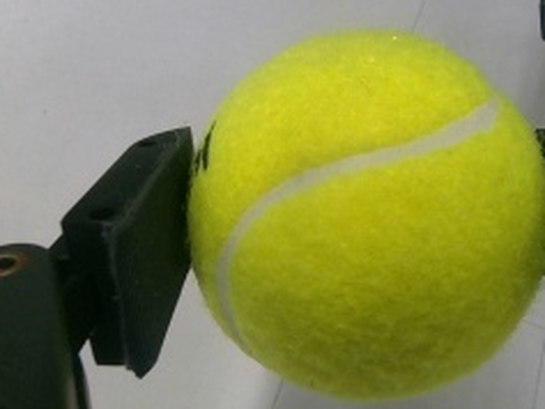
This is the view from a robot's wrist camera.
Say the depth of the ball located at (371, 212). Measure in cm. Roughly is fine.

8 centimetres.

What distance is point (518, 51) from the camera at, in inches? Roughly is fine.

10 inches.

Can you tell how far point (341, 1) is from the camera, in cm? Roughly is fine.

26 centimetres.

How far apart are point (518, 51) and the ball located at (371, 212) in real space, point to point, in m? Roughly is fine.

0.22 metres.

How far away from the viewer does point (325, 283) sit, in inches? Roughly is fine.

3 inches.

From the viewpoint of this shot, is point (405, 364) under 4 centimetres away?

No.

